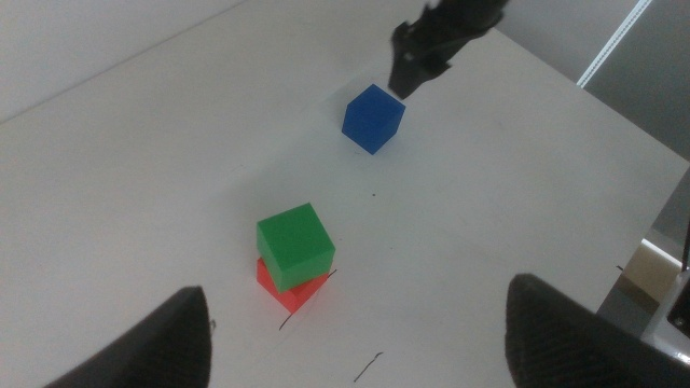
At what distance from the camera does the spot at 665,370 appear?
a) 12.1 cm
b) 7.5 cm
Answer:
b)
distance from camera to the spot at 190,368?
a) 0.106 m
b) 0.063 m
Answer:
a)
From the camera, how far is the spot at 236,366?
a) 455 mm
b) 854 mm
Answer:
a)
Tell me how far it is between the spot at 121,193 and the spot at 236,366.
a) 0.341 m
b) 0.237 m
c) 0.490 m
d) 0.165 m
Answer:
b)
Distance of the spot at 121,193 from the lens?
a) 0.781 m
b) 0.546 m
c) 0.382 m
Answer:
b)
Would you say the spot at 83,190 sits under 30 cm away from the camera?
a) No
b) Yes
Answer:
a)
